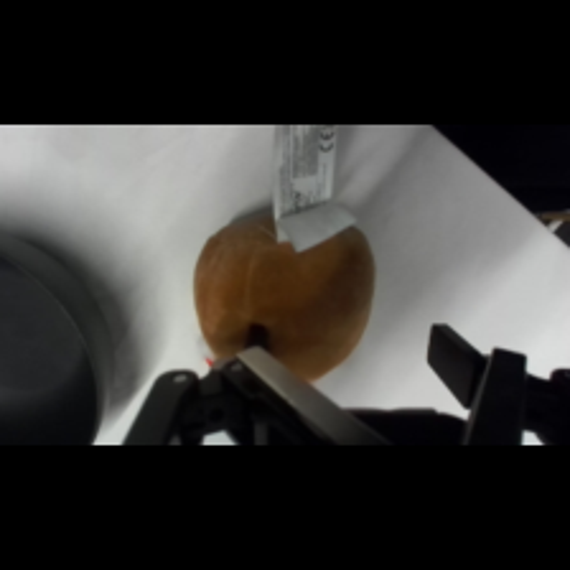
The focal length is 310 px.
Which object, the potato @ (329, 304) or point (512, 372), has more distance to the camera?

the potato @ (329, 304)

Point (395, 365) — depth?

around 240 mm

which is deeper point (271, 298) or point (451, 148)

point (451, 148)

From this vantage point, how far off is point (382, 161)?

around 201 mm

